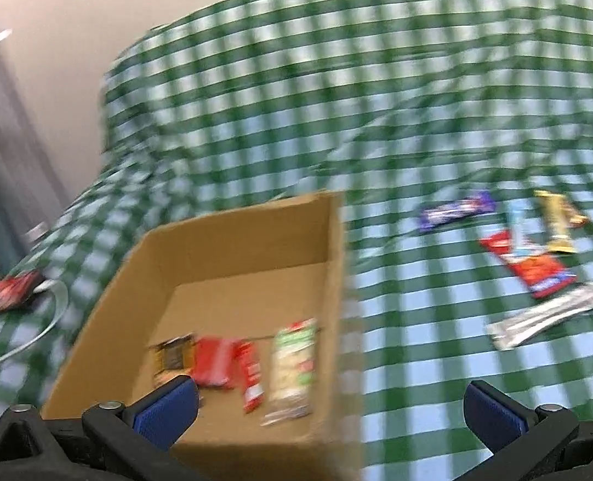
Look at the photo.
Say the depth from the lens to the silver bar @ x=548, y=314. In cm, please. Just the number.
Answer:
37.0
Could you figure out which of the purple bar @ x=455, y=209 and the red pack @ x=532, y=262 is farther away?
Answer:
purple bar
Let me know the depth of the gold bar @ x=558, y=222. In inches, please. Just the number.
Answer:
18.3
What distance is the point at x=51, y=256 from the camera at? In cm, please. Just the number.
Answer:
53.6
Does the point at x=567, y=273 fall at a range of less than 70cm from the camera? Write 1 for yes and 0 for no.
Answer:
1
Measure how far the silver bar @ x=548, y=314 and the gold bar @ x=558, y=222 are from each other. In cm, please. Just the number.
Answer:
16.2
